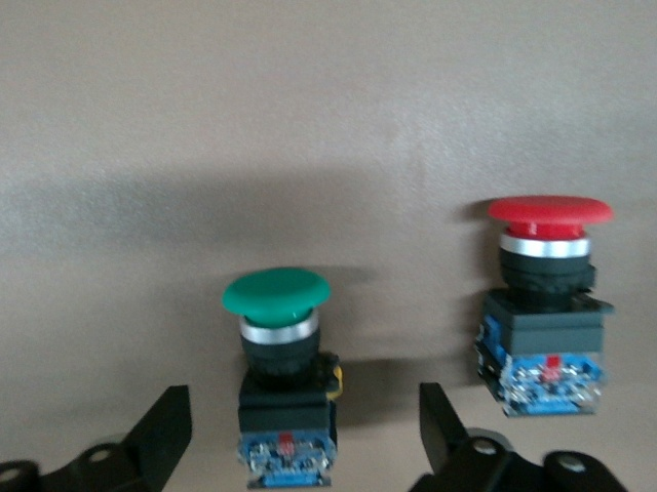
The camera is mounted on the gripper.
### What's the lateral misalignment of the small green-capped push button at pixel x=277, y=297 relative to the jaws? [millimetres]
8 mm left

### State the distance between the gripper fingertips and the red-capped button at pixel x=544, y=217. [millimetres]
112 mm

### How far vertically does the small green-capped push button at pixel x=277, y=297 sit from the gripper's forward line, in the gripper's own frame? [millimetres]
46 mm up

